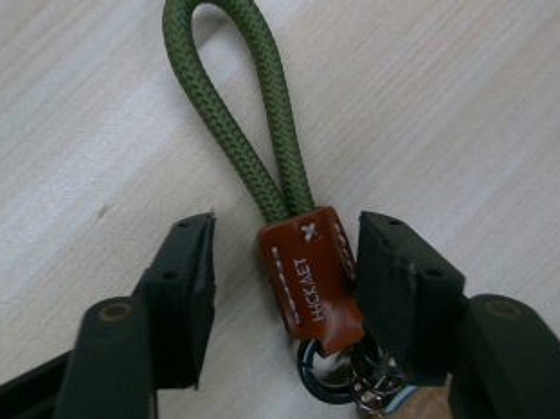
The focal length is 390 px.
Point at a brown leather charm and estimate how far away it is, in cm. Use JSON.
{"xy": [305, 241], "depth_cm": 10.2}
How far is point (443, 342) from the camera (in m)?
0.069
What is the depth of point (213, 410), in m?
0.116
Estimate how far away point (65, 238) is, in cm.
10.8
